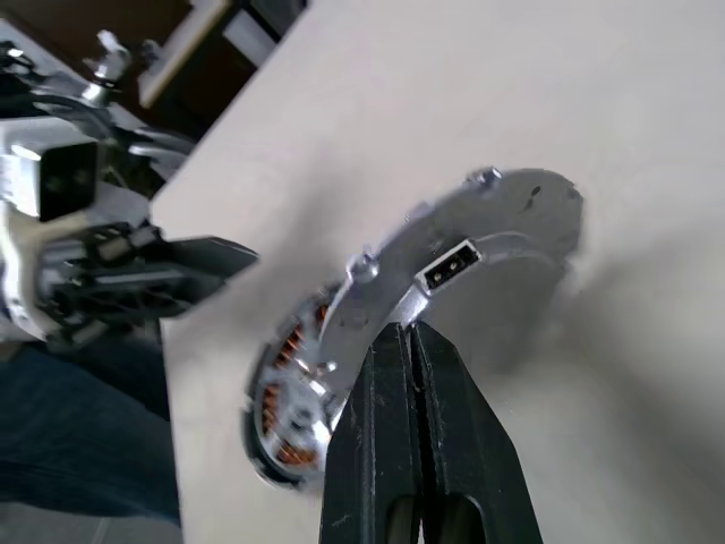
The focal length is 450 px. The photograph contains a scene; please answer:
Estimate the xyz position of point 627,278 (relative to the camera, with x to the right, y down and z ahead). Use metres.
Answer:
(0.087, 0.003, 0.143)

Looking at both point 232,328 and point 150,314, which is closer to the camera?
point 150,314

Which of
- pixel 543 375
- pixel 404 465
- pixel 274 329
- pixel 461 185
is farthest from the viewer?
pixel 274 329

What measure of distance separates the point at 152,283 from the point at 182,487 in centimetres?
12.4

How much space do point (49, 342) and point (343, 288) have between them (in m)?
0.199

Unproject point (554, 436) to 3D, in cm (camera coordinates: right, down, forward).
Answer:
(5.9, 5.0, 13.3)

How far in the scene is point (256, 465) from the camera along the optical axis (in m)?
0.193

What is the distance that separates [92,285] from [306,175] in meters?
0.186

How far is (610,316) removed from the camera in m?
0.140

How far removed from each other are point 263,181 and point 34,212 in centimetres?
21.7

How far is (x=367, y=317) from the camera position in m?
0.109

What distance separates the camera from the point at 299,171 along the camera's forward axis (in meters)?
0.369

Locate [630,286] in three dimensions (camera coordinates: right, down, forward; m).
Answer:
(0.087, 0.005, 0.141)

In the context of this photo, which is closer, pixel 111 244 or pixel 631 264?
pixel 631 264

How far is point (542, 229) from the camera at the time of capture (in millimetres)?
115

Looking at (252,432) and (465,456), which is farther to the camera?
(252,432)

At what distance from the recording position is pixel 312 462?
0.569ft

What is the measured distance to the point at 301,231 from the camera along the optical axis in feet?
1.014

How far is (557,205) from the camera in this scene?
112 mm

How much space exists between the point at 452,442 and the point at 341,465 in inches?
0.64

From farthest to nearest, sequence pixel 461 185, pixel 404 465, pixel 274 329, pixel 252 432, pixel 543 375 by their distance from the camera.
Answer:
1. pixel 274 329
2. pixel 252 432
3. pixel 543 375
4. pixel 461 185
5. pixel 404 465

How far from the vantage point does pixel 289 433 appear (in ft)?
0.608

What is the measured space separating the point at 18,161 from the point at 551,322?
236 mm
